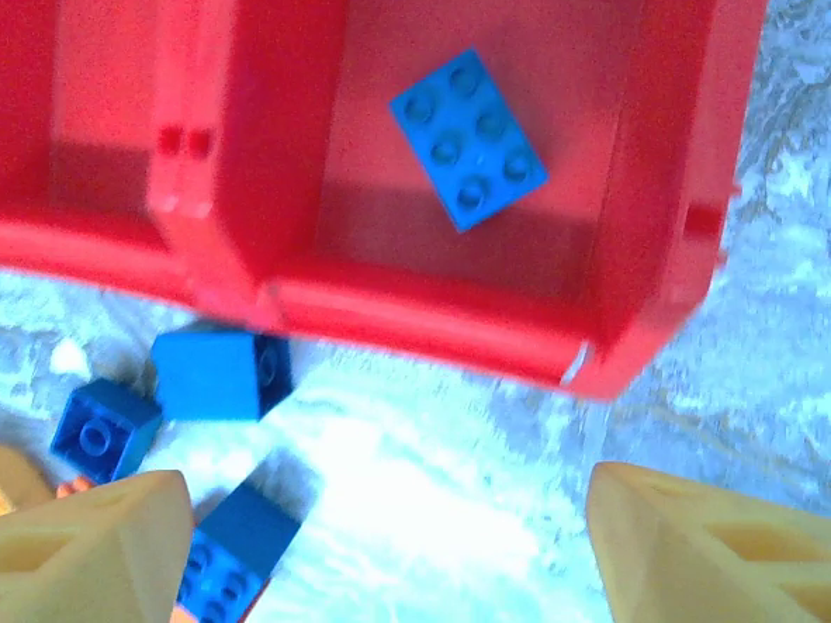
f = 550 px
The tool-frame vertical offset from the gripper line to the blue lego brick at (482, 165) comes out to 3.3 cm up.
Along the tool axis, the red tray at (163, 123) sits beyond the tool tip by 6.8 cm.
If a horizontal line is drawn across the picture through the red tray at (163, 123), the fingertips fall below it.
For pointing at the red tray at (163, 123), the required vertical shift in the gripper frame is up.
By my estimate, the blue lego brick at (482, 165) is 17.3 cm from the camera.
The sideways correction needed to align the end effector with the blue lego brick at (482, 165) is 3.1 cm right.
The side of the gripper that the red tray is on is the left.
